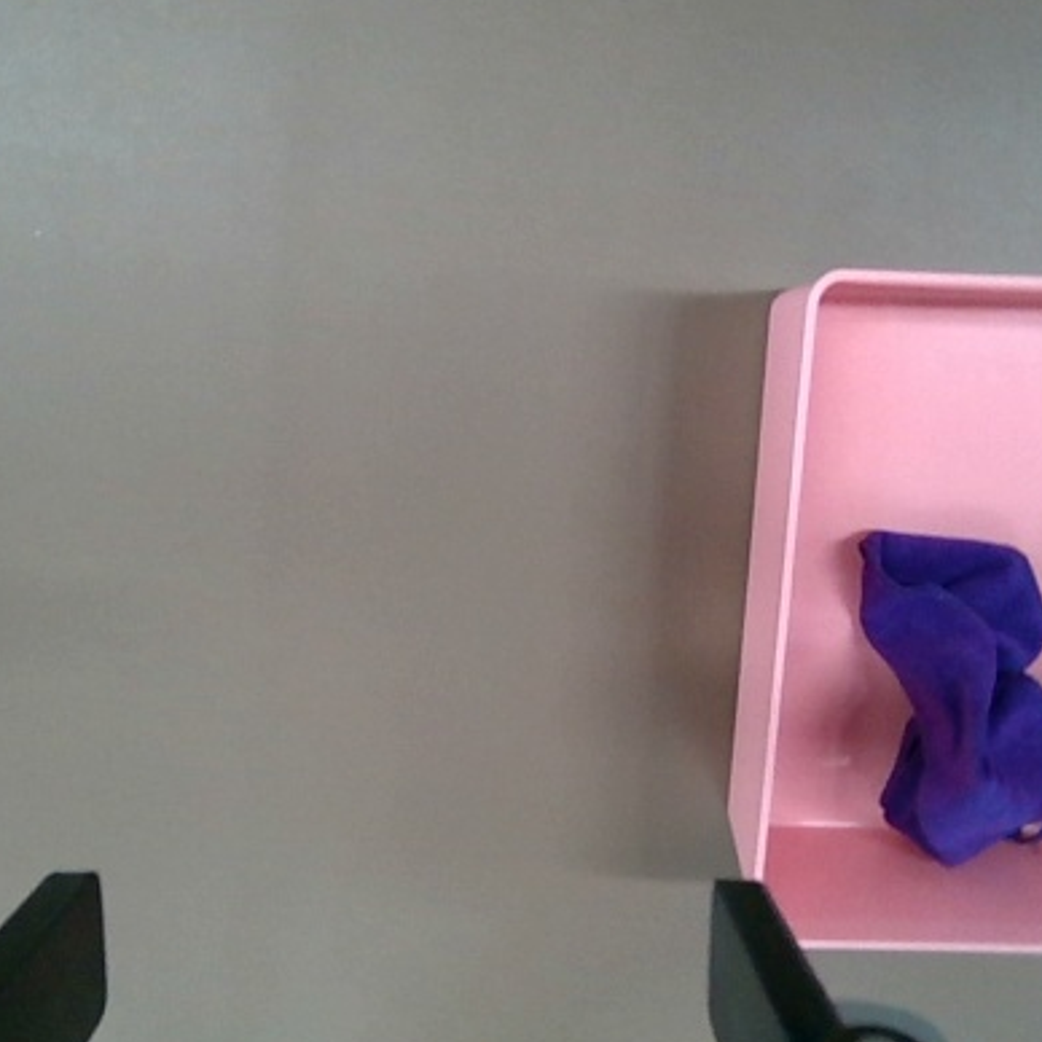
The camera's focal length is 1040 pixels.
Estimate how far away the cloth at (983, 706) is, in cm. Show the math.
True span ≈ 15.4 cm
Edges: (964, 541), (999, 839)
Apparent span = √((999 - 964)² + (839 - 541)²) = 300 px
Depth = focal length × true span / apparent span = 1040 × 15.4 / 300 = 53.4 cm
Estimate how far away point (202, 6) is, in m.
0.501
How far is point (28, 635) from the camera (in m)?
0.577
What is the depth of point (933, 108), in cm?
50.5
